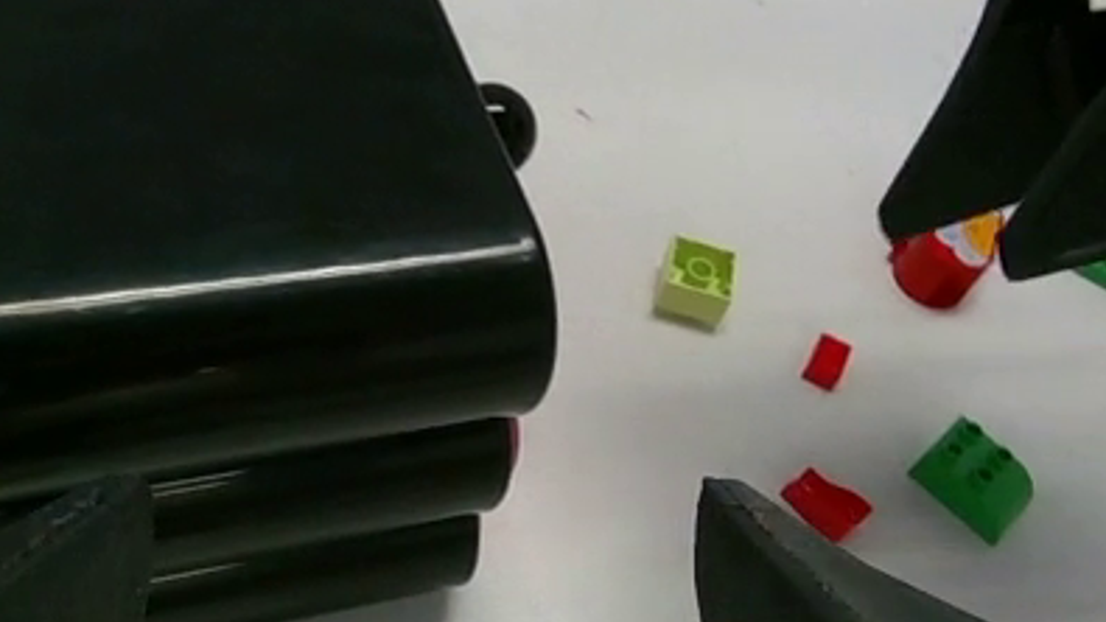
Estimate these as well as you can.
<question>Would a finger opening of 60mm be wide enough for the dark green brick at (967, 466)? (yes/no)</question>
<answer>Yes.</answer>
<question>Left or right: in which direction does the dark green brick at (967, 466) need to move to be horizontally centred, with the camera kept still?</question>
<answer>Left.</answer>
